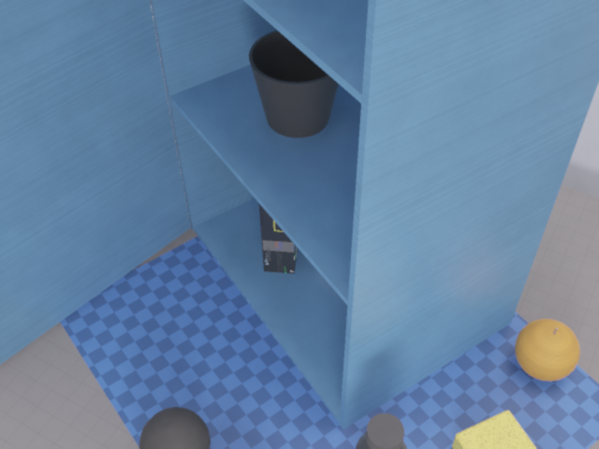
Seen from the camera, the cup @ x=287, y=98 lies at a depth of 66.5 cm.
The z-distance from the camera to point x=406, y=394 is 75.9 cm.
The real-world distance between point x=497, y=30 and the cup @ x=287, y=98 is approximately 25.2 cm.
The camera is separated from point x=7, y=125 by 63.2 cm.
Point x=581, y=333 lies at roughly 80.8 cm from the camera.
